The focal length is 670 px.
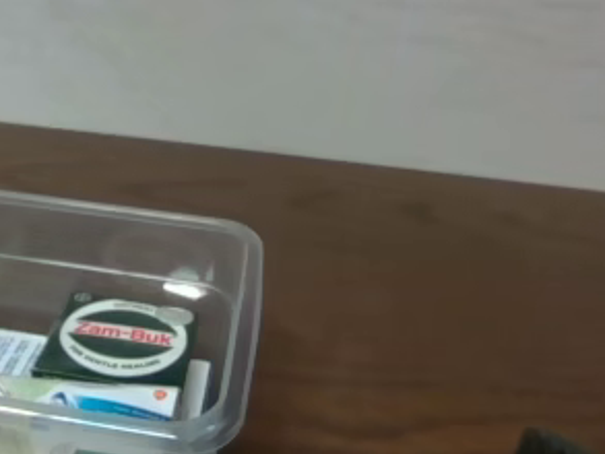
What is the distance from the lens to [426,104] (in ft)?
1.979

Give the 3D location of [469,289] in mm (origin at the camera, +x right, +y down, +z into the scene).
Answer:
(107, 42, 468)

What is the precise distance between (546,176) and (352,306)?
0.287 m

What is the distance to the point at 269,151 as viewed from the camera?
0.625 metres

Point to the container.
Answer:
(221, 370)

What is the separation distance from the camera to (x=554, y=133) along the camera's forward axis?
2.022 ft

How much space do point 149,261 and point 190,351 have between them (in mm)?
54

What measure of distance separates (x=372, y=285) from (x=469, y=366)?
8.5 cm

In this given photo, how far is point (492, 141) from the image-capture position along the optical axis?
619mm

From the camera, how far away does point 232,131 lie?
2.016ft

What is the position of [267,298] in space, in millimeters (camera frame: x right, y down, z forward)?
(-23, 45, 424)

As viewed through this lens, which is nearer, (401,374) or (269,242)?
(401,374)

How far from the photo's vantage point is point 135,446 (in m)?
0.200

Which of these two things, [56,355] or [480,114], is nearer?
[56,355]

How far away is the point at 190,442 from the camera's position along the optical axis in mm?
199

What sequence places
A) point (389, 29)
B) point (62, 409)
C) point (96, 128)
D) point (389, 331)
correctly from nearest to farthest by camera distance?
point (62, 409)
point (389, 331)
point (389, 29)
point (96, 128)

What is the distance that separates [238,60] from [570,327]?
32.9cm

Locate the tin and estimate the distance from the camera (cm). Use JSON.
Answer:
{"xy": [122, 339], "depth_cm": 28.4}

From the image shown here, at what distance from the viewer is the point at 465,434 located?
13.78 inches
